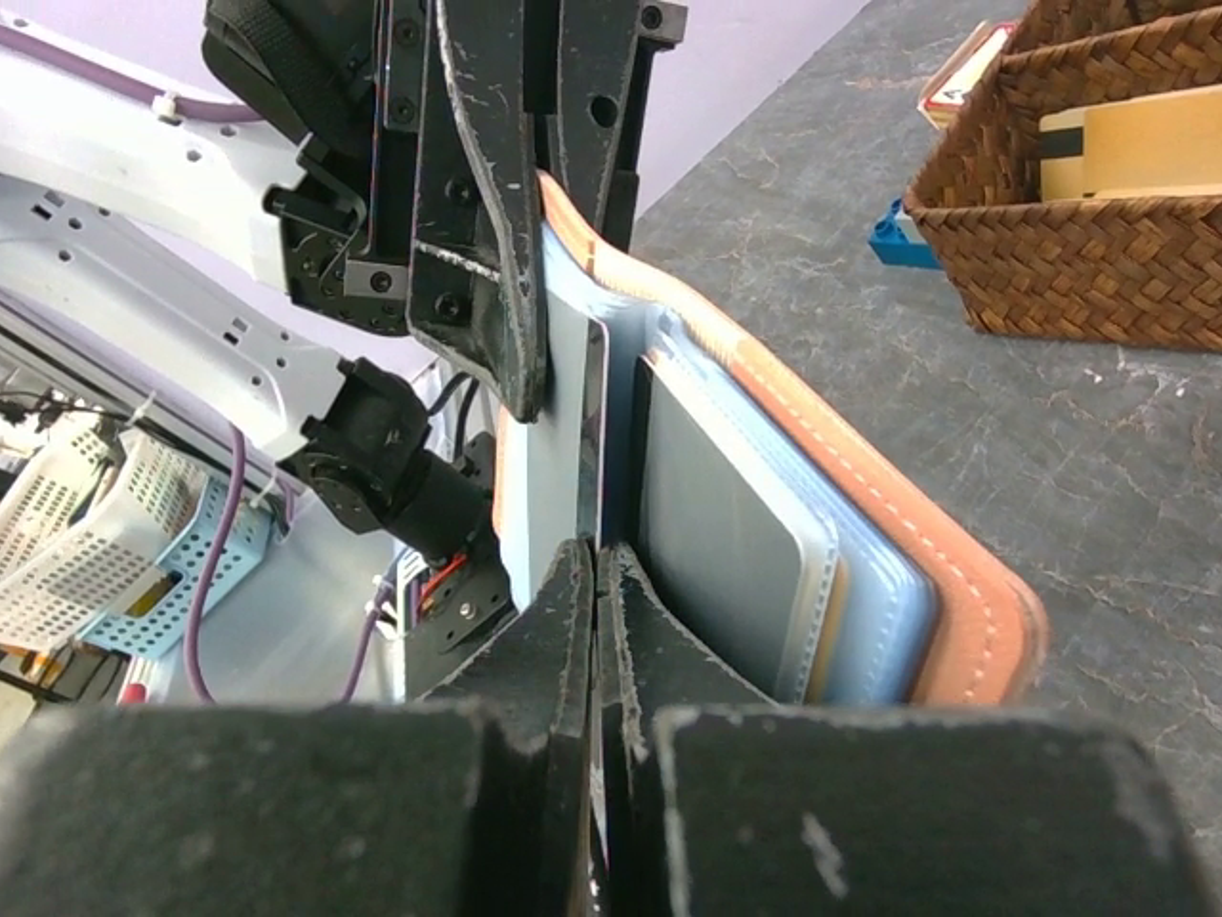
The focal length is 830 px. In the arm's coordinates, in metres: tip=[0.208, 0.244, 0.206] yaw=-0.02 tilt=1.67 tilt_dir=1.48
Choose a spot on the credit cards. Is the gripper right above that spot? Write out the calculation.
Credit cards: pixel (739, 526)
Going straight down, the gripper lands at: (997, 873)
Error right in the image ≈ 0.036 m (as if seen from straight overhead; perspective puts the point's pixel left of the landing spot)
Error up in the image ≈ -0.023 m (as if seen from straight overhead; perspective puts the point's pixel above the landing spot)
Image right, in the arm's axes = (cos(yaw), sin(yaw)) = (cos(-0.02), sin(-0.02)) = (1.000, -0.020)
Image up, in the arm's axes = (-sin(yaw), cos(yaw)) = (0.020, 1.000)
Move = error right * image right + error up * image up = 0.036 * (1.000, -0.020) + (-0.023) * (0.020, 1.000) = (0.036, -0.024) m
Goal = tip + move = (0.208, 0.244) + (0.036, -0.024) = (0.244, 0.220) m
Distance to move = sqrt(0.036^2 + (-0.024)^2) = 0.043 m
Lined up (within 0.02 m)? 0.043 >= 0.02, so no
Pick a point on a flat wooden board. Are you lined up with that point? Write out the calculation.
Flat wooden board: pixel (1207, 136)
Going straight down, the gripper lands at: (997, 873)
Error right in the image ≈ 0.176 m
Error up in the image ≈ 0.224 m
Image right, in the arm's axes = (cos(yaw), sin(yaw)) = (cos(-0.02), sin(-0.02)) = (1.000, -0.020)
Image up, in the arm's axes = (-sin(yaw), cos(yaw)) = (0.020, 1.000)
Move = error right * image right + error up * image up = 0.176 * (1.000, -0.020) + 0.224 * (0.020, 1.000) = (0.180, 0.220) m
Goal = tip + move = (0.208, 0.244) + (0.180, 0.220) = (0.388, 0.464) m
Distance to move = sqrt(0.180^2 + 0.220^2) = 0.284 m
Lined up (within 0.02 m)? 0.284 >= 0.02, so no
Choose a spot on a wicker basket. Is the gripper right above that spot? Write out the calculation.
Wicker basket: pixel (1179, 270)
Going straight down, the gripper lands at: (997, 873)
Error right in the image ≈ 0.135 m
Error up in the image ≈ 0.154 m
Image right, in the arm's axes = (cos(yaw), sin(yaw)) = (cos(-0.02), sin(-0.02)) = (1.000, -0.020)
Image up, in the arm's axes = (-sin(yaw), cos(yaw)) = (0.020, 1.000)
Move = error right * image right + error up * image up = 0.135 * (1.000, -0.020) + 0.154 * (0.020, 1.000) = (0.138, 0.151) m
Goal = tip + move = (0.208, 0.244) + (0.138, 0.151) = (0.346, 0.395) m
Distance to move = sqrt(0.138^2 + 0.151^2) = 0.205 m
Lined up (within 0.02 m)? 0.205 >= 0.02, so no
